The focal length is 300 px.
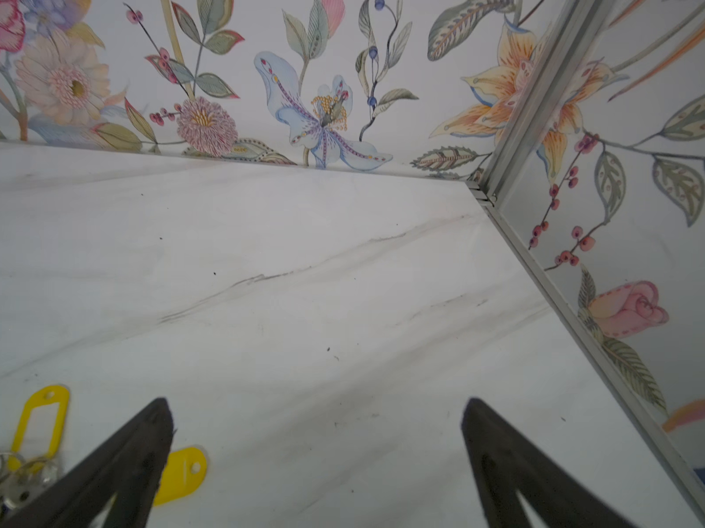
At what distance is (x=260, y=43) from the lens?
36.2 cm

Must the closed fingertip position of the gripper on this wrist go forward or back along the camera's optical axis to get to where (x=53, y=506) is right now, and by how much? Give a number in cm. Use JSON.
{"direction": "back", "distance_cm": 4.2}

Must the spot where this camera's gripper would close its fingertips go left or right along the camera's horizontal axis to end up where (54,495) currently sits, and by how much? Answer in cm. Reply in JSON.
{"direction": "left", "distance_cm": 4.7}

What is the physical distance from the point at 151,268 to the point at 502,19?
49.0 centimetres

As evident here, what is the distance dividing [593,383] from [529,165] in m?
0.311

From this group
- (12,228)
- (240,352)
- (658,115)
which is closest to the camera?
(240,352)

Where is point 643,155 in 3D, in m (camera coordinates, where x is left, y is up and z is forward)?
(-0.283, 0.101, 0.329)

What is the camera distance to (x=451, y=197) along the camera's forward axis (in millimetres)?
440

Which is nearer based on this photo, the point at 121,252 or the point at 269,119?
the point at 121,252

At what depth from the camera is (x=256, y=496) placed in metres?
0.169

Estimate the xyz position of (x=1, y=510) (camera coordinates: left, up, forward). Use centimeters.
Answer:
(18.2, -12.1, 13.7)

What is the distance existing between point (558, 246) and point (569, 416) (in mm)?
238

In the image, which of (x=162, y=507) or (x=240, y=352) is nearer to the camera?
(x=162, y=507)

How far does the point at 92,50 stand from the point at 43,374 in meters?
0.393

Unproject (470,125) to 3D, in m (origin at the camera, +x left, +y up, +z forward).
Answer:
(-0.175, 0.198, 0.467)

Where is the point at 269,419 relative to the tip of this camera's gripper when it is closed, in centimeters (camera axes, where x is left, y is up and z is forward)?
(4.3, -5.1, 10.1)

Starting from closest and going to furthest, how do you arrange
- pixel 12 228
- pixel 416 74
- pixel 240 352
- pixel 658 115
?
pixel 240 352 < pixel 12 228 < pixel 658 115 < pixel 416 74

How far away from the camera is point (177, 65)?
0.363 m

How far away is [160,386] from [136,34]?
0.410 metres

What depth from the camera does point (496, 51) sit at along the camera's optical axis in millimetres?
406

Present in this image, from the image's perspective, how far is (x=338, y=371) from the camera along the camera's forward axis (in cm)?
23.0

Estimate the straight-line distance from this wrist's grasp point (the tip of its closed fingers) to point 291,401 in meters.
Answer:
0.124

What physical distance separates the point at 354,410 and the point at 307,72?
0.390 meters

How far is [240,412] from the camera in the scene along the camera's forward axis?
0.640ft

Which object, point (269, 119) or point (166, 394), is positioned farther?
point (269, 119)

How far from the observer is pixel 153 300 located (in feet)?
0.780

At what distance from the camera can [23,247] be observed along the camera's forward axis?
0.245 metres
